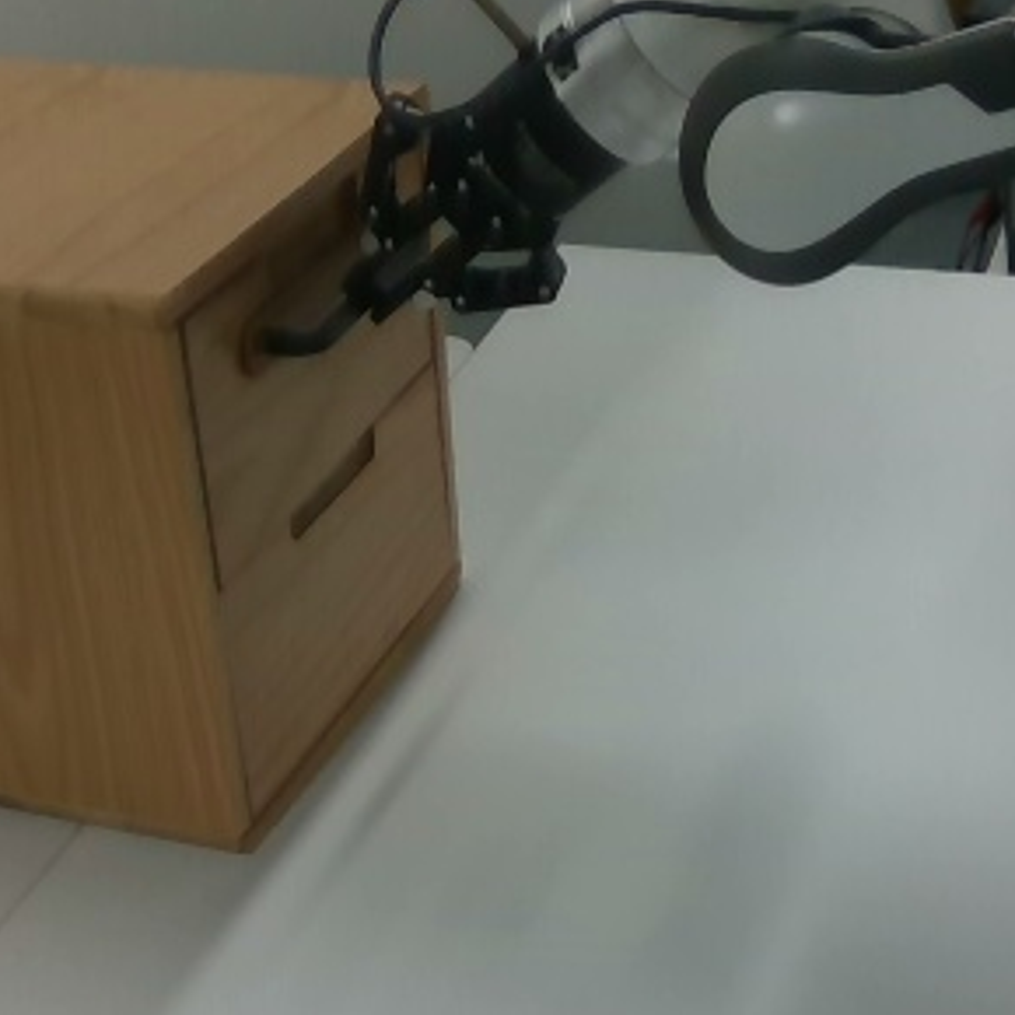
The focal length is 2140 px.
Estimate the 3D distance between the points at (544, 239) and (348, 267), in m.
0.11
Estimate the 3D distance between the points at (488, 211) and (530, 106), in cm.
7.6
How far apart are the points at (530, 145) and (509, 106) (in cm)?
2.2
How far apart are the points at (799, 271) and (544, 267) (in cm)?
22.4
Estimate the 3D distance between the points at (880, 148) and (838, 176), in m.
0.02
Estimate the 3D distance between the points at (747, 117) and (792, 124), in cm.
2.0
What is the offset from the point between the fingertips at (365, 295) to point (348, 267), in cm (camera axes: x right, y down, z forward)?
-0.9, -1.1, -1.7
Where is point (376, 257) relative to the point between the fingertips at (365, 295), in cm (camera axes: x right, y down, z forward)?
0.7, -1.3, -3.1
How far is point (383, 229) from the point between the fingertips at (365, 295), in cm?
5.1
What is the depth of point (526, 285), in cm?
112.8
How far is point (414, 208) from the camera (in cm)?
110.8
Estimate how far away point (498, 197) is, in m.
1.10
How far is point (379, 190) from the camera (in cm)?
111.2
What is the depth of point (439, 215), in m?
1.11
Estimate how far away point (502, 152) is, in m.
1.05
